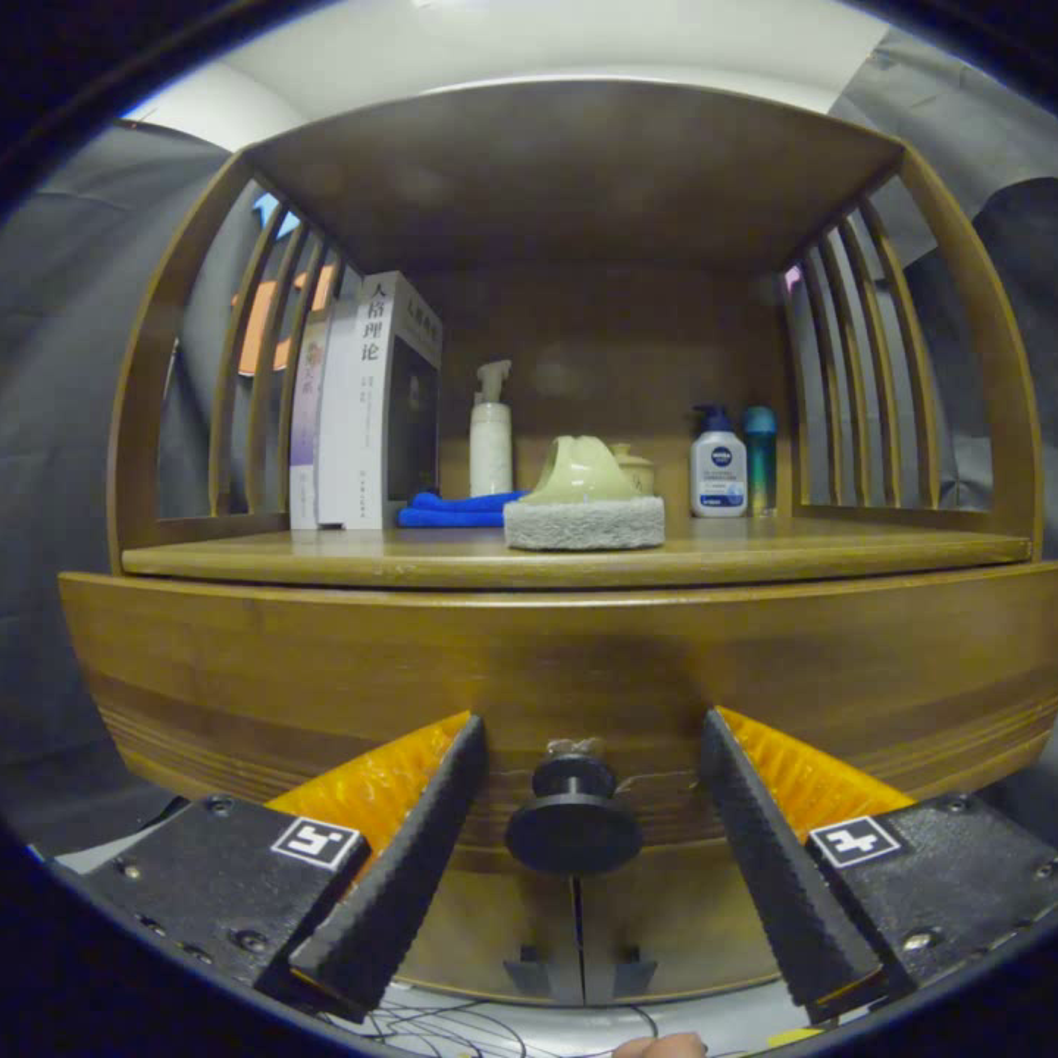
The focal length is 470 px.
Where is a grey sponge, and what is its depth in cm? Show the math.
Pixel: (600, 523)
Edges: (504, 527), (663, 522)
Size in the image = √((663 − 504)² + (527 − 522)²) = 159 px
Actual size ≈ 6.9 cm
Distance = focal length × actual size / size in the image = 470 × 6.9 / 159 = 20.4 cm
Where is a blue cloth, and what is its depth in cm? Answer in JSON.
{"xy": [429, 512], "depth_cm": 37.2}
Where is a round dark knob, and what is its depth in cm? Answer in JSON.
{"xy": [573, 835], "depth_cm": 10.4}
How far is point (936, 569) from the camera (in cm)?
17.8
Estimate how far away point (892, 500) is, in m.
0.339
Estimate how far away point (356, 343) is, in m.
0.344
